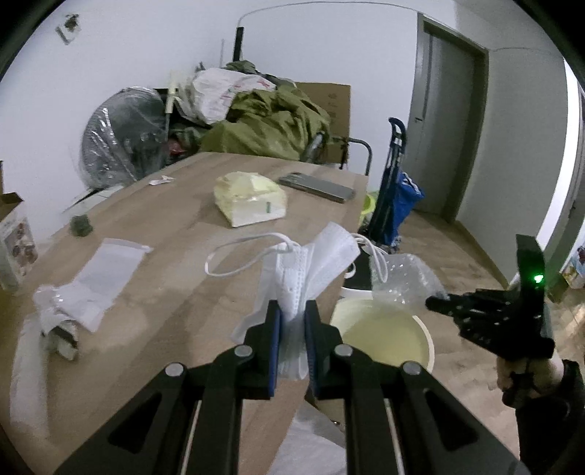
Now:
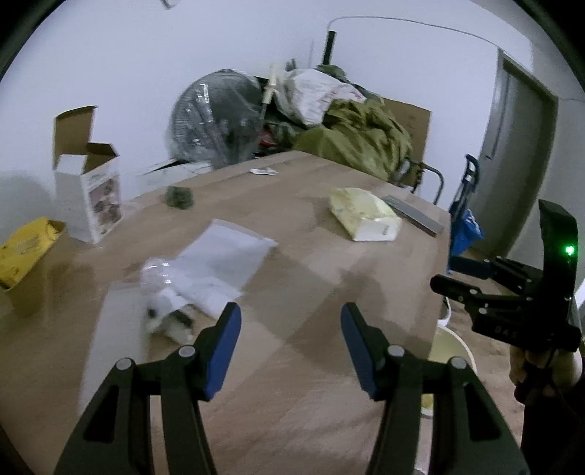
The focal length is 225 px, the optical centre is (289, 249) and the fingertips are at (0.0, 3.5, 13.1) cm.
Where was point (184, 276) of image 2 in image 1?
[69, 297]
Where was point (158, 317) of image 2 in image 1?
[46, 337]
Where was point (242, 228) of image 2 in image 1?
[125, 241]
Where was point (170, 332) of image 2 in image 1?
[59, 349]
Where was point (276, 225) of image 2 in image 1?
[160, 230]
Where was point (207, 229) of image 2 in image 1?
[97, 250]
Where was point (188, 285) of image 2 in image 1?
[70, 304]
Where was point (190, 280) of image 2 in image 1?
[73, 299]
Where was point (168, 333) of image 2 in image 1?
[58, 350]
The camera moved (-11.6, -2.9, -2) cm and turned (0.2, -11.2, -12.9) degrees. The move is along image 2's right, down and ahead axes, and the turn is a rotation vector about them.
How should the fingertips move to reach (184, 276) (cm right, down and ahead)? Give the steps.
In image 1: (69, 297)
Lens distortion: too large to triangulate
Depth ≈ 25.0 cm
Right of the camera ≈ -12.6 cm
Down from the camera ≈ 3.3 cm
From the fingertips = (right, down, depth) − fingertips = (-12.6, 3.3, 25.0) − (0.0, 3.5, 13.1) = (-12.6, -0.2, 11.9) cm
Between the fingers? no
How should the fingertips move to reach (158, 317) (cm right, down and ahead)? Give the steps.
In image 1: (46, 337)
Lens distortion: too large to triangulate
Depth ≈ 17.9 cm
Right of the camera ≈ -12.3 cm
Down from the camera ≈ 6.4 cm
From the fingertips = (right, down, depth) − fingertips = (-12.3, 6.4, 17.9) − (0.0, 3.5, 13.1) = (-12.3, 2.9, 4.8) cm
Between the fingers? no
